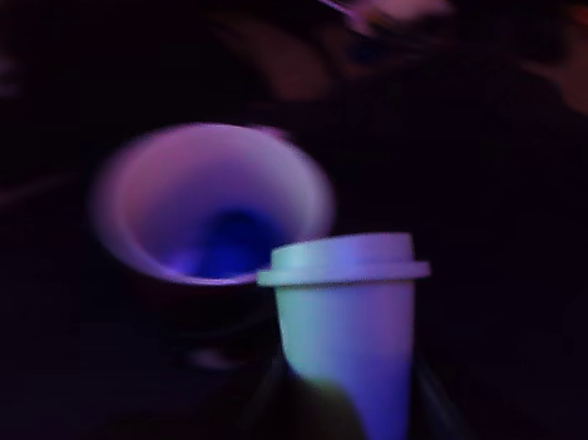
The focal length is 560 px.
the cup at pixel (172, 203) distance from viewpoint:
250 millimetres
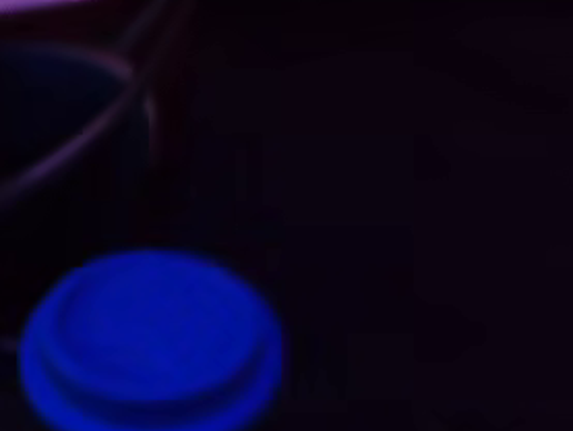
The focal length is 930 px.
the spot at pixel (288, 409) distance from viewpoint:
167 millimetres
